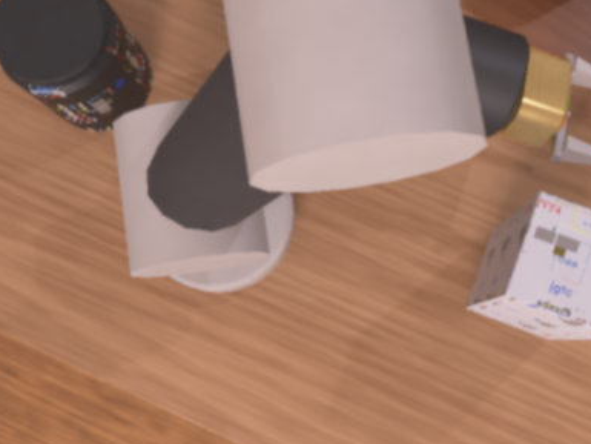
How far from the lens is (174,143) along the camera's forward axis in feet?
1.631

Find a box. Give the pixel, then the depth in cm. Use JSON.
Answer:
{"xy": [562, 271], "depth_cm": 52.0}

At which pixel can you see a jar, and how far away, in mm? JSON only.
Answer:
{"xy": [69, 49], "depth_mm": 630}

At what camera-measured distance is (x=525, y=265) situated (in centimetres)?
52.2

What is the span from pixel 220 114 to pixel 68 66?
10.25 inches

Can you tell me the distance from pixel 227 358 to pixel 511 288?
287 millimetres

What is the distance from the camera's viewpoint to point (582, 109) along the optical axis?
0.736m

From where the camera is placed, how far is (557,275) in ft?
1.705

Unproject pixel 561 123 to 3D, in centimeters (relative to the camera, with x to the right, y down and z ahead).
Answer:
(17.7, -6.5, 58.7)

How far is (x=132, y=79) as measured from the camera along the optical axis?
70.7 cm

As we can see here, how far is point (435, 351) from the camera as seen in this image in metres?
0.720

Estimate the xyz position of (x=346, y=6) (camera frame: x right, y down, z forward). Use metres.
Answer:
(0.018, -0.075, 0.310)

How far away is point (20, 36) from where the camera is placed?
634 mm

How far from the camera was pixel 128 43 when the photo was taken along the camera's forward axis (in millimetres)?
682
